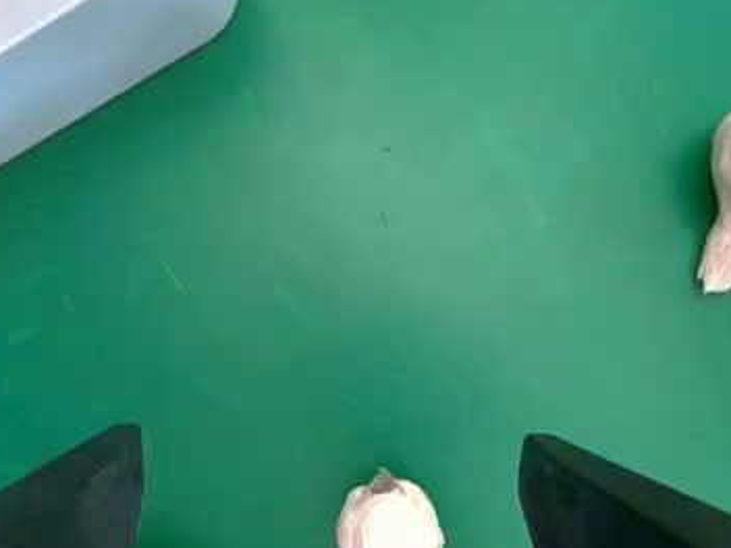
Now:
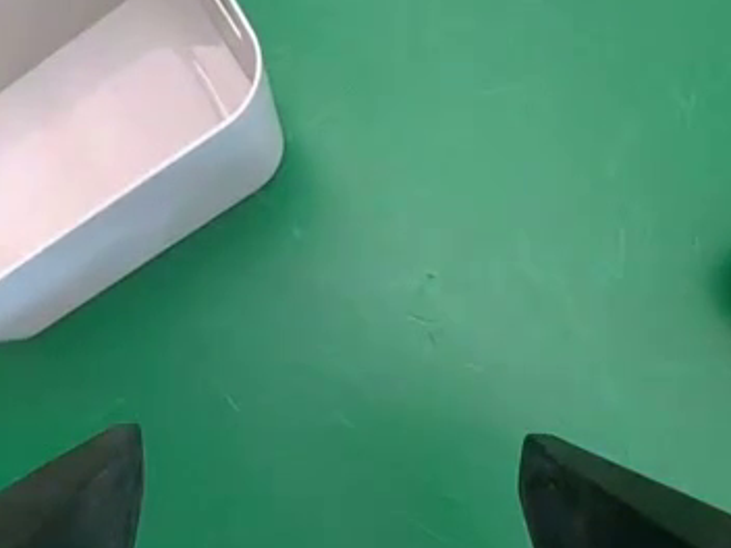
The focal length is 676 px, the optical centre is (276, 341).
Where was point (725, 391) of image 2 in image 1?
[671, 285]
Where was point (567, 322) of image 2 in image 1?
[524, 205]
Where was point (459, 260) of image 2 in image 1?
[419, 132]
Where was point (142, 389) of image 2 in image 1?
[75, 254]
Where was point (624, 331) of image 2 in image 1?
[579, 217]
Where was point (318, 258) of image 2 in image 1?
[270, 121]
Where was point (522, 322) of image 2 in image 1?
[478, 202]
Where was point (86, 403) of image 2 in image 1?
[14, 267]
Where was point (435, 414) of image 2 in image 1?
[381, 293]
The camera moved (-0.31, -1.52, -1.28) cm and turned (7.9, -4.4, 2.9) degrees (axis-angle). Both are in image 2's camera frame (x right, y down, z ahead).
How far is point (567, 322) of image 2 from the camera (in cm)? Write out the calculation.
In image 1: (524, 205)
Lens distortion: small
Without the rotation = (524, 205) rotated by (-7.9, 4.4, -2.9) degrees = (574, 283)
Shift in y = 283 - 322 = -39 px
Pixels from centre = 283 - 341 = -58 px
Depth = (focal length · move down - pixels from centre · move ahead) / shift = (676 · (-1.52) - (-58) · (-1.28)) / (-39) = (-1027.52 - 74.24) / (-39) = -1101.76 / (-39) = 28.3 cm
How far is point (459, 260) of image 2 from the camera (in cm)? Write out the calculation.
In image 1: (419, 132)
Lens distortion: small
Without the rotation = (419, 132) rotated by (-7.9, 4.4, -2.9) degrees = (460, 220)
Shift in y = 220 - 260 = -40 px
Pixels from centre = 220 - 341 = -121 px
Depth = (focal length · move down - pixels from centre · move ahead) / shift = (676 · (-1.52) - (-121) · (-1.28)) / (-40) = (-1027.52 - 154.88) / (-40) = -1182.4 / (-40) = 29.6 cm
